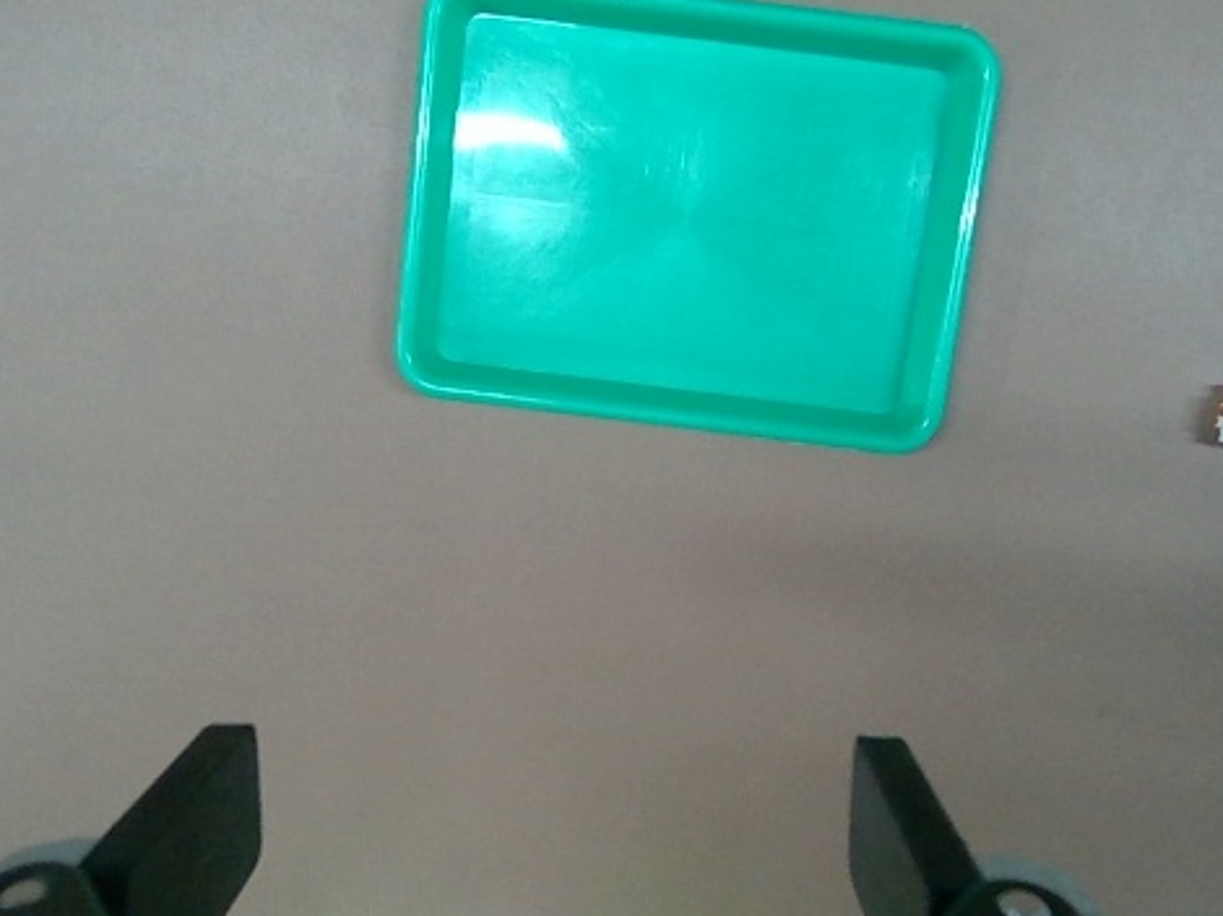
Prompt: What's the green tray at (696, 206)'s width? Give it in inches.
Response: 13.1 in.

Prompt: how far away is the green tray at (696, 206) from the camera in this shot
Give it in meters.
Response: 0.622 m.

